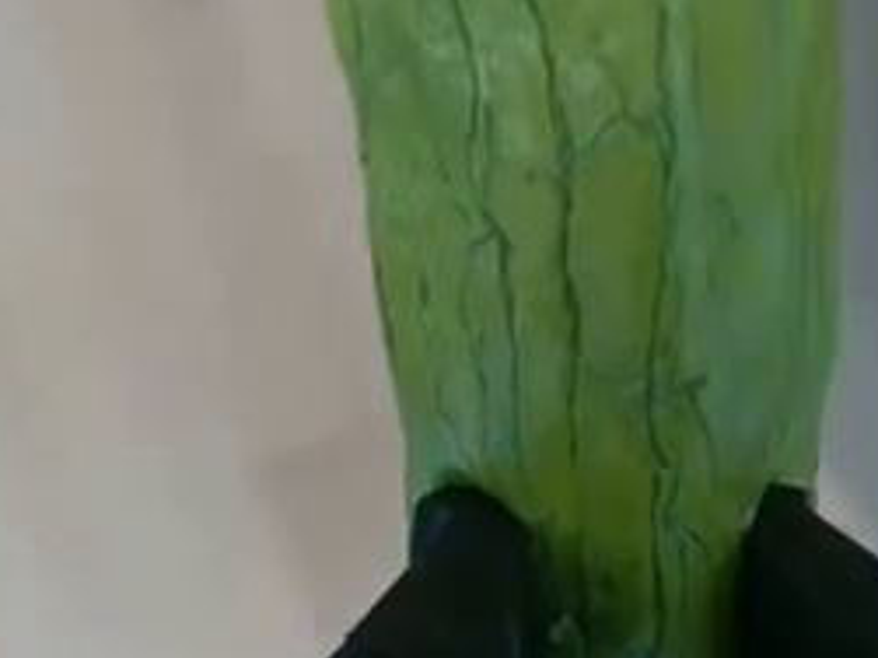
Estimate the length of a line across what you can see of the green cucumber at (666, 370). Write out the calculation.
Physical size ~ 3.8 cm
Edge pixels: (393, 370), (830, 370)
Apparent size = 830 - 393 = 437 px
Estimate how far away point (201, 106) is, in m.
0.286
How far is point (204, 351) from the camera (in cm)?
29.6
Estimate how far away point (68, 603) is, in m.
0.313
